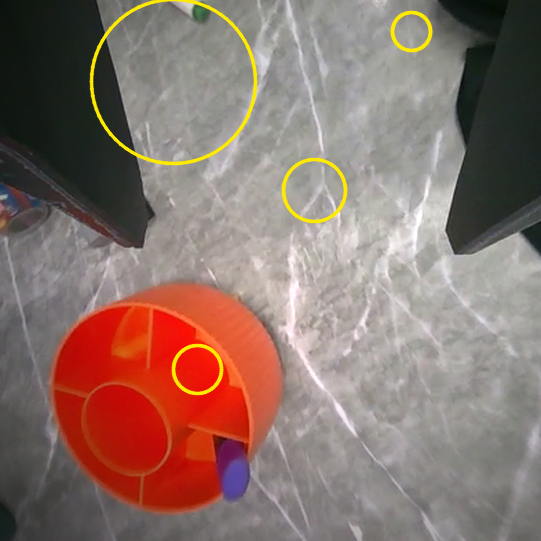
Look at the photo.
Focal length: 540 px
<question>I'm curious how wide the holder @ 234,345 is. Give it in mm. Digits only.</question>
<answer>162</answer>
